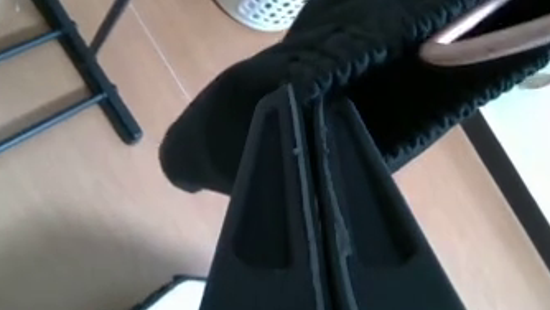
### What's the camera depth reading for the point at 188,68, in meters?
1.26 m.

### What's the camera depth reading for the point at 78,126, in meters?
1.08 m.

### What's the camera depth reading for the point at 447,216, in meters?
1.61 m.

